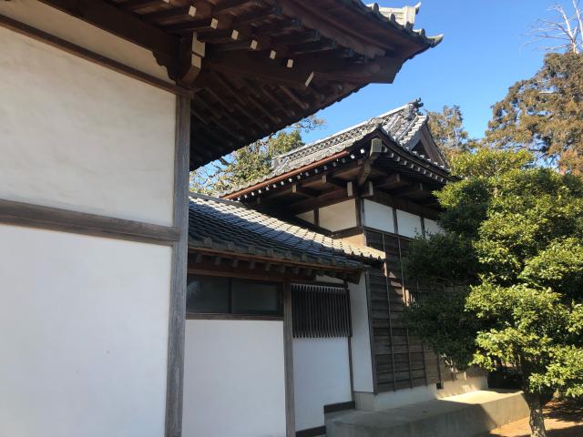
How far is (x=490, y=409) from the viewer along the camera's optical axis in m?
9.14

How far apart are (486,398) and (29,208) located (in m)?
9.95

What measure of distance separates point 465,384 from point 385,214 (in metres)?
4.72

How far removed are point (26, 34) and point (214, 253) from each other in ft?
8.97

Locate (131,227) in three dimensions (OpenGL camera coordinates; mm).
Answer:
(-1324, -72, -3525)

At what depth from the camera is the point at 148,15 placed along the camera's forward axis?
3803 millimetres

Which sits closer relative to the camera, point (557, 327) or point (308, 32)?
point (308, 32)

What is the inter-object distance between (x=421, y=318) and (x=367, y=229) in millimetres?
2767

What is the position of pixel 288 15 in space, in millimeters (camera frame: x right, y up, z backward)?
(-26, 1645, -3455)

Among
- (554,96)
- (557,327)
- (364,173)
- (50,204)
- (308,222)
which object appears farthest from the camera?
(554,96)

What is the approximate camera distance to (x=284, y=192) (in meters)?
9.37

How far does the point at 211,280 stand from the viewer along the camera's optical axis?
563 centimetres

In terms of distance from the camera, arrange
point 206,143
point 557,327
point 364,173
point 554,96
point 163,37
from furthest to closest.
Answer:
point 554,96 > point 364,173 > point 206,143 > point 557,327 > point 163,37

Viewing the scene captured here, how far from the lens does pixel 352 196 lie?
8.82 meters

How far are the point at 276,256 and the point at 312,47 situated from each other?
2509 mm

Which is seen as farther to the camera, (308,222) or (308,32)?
(308,222)

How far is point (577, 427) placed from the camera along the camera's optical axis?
923cm

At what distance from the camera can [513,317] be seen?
5.18 m

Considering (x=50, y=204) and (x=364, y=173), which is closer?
(x=50, y=204)

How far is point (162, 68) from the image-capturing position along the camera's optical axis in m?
4.12

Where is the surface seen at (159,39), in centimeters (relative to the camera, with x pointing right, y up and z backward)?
(-124, 169, -401)

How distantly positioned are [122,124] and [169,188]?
2.26 feet

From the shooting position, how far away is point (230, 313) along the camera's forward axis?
5.69 metres
